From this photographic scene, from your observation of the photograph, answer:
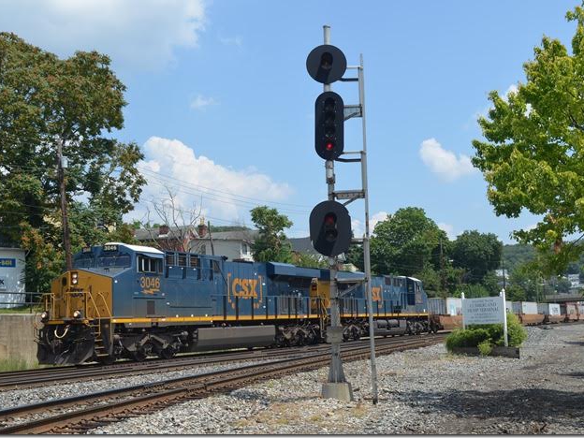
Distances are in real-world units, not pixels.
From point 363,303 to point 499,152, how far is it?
948 inches

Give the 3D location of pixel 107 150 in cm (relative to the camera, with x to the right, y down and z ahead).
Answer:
(-1218, -453, 4424)

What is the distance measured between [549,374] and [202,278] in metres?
13.4

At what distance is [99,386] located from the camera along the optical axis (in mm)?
15413

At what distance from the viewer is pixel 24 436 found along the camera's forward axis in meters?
9.04

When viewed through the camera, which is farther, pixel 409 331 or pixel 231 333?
pixel 409 331

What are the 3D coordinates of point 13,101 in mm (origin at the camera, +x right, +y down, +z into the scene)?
(-16549, -6983, 40004)

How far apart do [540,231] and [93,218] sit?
113 feet

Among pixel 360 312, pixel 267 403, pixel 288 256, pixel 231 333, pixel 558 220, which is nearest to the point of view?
pixel 558 220

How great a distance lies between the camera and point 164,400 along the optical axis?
1267cm

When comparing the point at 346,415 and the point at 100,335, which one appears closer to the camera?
the point at 346,415

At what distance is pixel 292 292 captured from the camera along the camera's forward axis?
31.6 metres

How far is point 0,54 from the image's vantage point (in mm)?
41654

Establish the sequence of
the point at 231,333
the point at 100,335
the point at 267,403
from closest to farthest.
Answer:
1. the point at 267,403
2. the point at 100,335
3. the point at 231,333

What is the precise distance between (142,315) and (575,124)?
15.8 m

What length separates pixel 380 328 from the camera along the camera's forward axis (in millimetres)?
38357

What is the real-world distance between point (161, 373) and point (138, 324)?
4.21m

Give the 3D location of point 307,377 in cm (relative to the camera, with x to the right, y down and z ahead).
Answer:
(39, 402, 1692)

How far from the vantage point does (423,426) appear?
987 cm

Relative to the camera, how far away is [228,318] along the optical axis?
27.1 meters

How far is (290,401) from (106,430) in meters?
3.66

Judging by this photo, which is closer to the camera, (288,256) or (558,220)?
(558,220)

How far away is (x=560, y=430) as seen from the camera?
917 centimetres
